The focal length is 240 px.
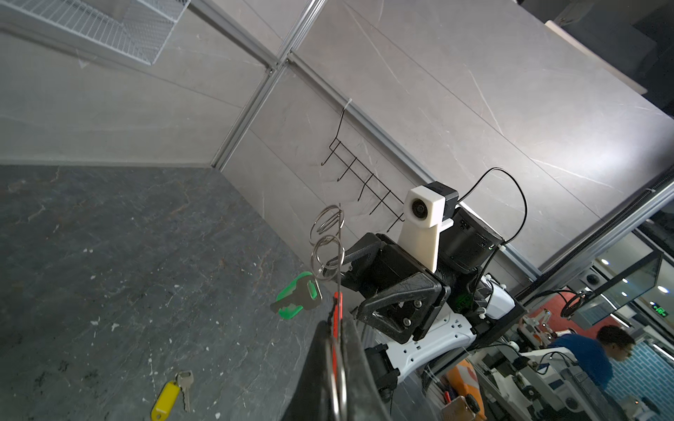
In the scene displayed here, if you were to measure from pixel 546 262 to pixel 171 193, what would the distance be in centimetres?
105.8

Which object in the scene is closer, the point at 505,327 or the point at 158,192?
the point at 505,327

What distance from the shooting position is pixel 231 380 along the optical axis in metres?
0.413

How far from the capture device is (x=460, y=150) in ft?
2.302

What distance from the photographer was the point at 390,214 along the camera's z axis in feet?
2.541

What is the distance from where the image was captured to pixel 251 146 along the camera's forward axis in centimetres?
90.0

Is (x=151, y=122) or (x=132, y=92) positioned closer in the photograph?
(x=132, y=92)

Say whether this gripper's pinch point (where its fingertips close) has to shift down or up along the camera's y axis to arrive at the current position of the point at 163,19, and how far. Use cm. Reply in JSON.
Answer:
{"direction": "up", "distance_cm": 33.6}

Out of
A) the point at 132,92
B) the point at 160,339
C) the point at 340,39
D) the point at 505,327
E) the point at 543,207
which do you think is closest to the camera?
the point at 160,339

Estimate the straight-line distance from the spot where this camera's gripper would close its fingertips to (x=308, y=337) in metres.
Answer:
0.575

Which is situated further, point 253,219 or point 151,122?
point 253,219

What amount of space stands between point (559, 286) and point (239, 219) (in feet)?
3.069

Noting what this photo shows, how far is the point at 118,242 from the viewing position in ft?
1.482

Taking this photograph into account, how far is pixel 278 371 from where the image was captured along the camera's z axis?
48.0cm

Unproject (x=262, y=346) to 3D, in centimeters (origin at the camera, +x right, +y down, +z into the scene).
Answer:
(-15.7, 29.0, 49.6)

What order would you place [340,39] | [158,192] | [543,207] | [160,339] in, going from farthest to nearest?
[340,39]
[543,207]
[158,192]
[160,339]

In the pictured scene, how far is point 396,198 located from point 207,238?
558mm

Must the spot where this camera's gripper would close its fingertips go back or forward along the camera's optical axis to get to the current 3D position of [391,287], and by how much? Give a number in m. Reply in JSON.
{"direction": "forward", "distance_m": 0.121}

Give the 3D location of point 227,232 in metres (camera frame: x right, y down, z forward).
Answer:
(-0.314, 0.089, 0.677)

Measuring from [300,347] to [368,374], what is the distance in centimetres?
57.6

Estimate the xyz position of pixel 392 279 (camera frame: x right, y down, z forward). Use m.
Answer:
(0.062, 0.083, 0.261)

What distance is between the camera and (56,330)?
0.317 metres

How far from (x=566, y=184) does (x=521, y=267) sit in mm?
240

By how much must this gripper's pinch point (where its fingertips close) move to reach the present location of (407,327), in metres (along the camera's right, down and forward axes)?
(0.072, 0.069, 0.141)

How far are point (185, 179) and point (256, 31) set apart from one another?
45.6 cm

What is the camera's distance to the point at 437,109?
2.324 feet

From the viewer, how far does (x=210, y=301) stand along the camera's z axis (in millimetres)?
492
